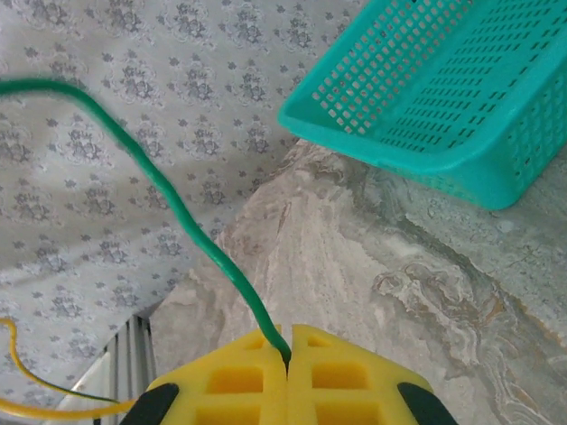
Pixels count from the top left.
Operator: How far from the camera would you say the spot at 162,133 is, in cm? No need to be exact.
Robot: 53 centimeters.
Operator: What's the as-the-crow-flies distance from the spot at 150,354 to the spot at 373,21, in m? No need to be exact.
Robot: 0.54 meters.
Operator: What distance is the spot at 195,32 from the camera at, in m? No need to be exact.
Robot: 0.50 meters.
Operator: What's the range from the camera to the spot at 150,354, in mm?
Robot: 529 millimeters.
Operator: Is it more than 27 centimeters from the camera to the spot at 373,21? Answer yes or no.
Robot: Yes.
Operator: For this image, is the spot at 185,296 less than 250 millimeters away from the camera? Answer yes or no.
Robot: No.
